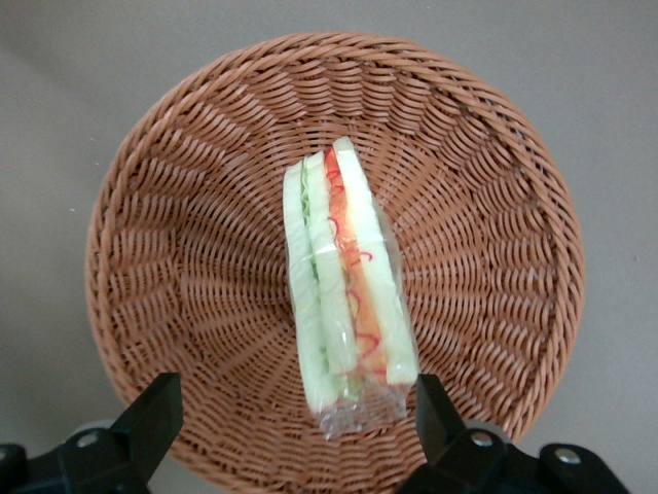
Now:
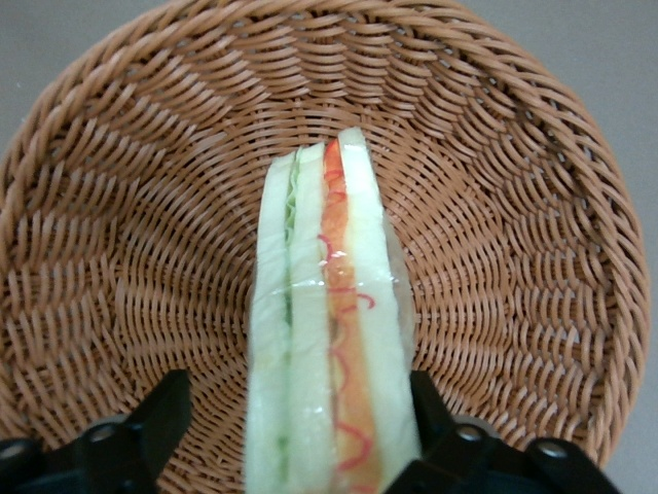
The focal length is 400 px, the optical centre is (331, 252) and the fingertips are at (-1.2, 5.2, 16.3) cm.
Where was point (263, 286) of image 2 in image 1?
[295, 257]
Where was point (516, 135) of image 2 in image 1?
[466, 127]
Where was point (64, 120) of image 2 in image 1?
[137, 162]
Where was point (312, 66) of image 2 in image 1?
[305, 95]
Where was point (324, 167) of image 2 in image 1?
[325, 169]
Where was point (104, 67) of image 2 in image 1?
[161, 121]
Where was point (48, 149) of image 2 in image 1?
[128, 184]
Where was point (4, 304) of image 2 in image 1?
[110, 297]
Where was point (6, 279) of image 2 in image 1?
[109, 280]
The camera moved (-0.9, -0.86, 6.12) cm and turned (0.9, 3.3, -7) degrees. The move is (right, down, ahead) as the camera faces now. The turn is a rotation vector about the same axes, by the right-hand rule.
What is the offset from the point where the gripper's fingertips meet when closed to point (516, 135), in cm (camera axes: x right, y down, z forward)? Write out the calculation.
In image 1: (466, 127)
Lens distortion: small
With the camera's turn undone = (466, 127) rotated by (-0.9, -3.3, 7) degrees = (454, 152)
Disparity in x = 454 − 516 = -62 px
Pixels from centre = 454 − 331 = 123 px
Depth = (focal length × move right − pixels from centre × move ahead) ÷ disparity = (400 × (-0.9) − 123 × 6.12) ÷ (-62) = (-360 − 752.76) ÷ (-62) = -1112.76 ÷ (-62) = 17.9 cm
Right of the camera = (x − centre x) × depth ÷ focal length = (516 − 331) × 17.9 ÷ 400 = 8.3 cm
Down from the camera = (y − centre y) × depth ÷ focal length = (135 − 252) × 17.9 ÷ 400 = -5.2 cm
Offset = (right, down, depth) − fingertips = (8.3, -5.2, 17.9) − (-1.2, 5.2, 16.3) = (9.5, -10.4, 1.6) cm
Between the fingers? no
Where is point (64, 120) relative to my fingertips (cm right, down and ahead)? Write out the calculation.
In image 1: (137, 162)
Lens distortion: small
With the camera's turn undone = (137, 162) rotated by (-0.9, -3.3, 7) degrees = (121, 141)
Disparity in x = 121 − 64 = 57 px
Pixels from centre = 121 − 331 = -210 px
Depth = (focal length × move right − pixels from centre × move ahead) ÷ disparity = (400 × (-0.9) − (-210) × 6.12) ÷ 57 = (-360 − (-1285.2)) ÷ 57 = 925.2 ÷ 57 = 16.2 cm
Right of the camera = (x − centre x) × depth ÷ focal length = (64 − 331) × 16.2 ÷ 400 = -10.8 cm
Down from the camera = (y − centre y) × depth ÷ focal length = (120 − 252) × 16.2 ÷ 400 = -5.3 cm
Offset = (right, down, depth) − fingertips = (-10.8, -5.3, 16.2) − (-1.2, 5.2, 16.3) = (-9.6, -10.5, -0.1) cm
Between the fingers? no
